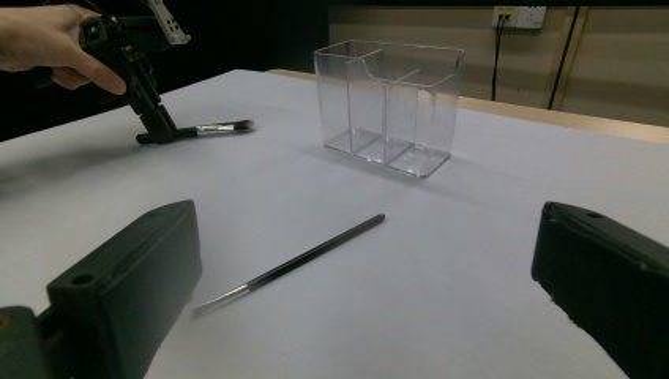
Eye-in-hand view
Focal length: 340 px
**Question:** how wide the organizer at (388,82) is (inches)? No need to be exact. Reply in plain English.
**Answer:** Approximately 5 inches.

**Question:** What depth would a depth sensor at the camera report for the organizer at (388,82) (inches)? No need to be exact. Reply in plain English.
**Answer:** That's 11 inches.

